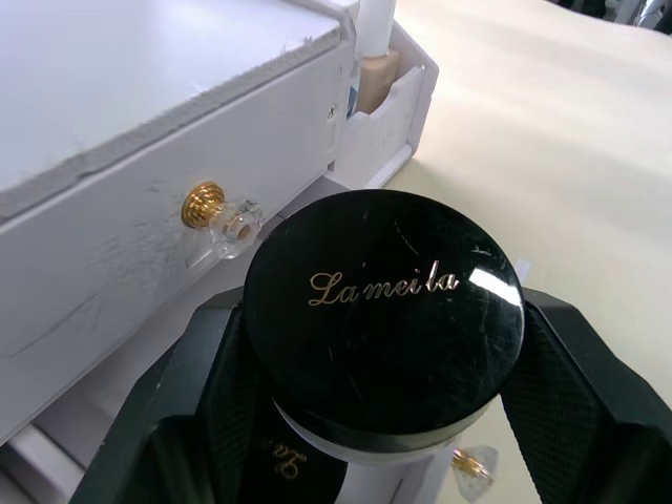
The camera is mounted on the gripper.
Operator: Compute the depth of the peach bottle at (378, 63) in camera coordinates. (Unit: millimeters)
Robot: 223
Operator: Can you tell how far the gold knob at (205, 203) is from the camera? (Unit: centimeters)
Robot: 10.8
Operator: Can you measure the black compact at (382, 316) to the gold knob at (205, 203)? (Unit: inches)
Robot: 2.4
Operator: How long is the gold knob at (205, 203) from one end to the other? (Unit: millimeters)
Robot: 14
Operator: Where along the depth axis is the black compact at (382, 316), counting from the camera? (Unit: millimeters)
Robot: 71
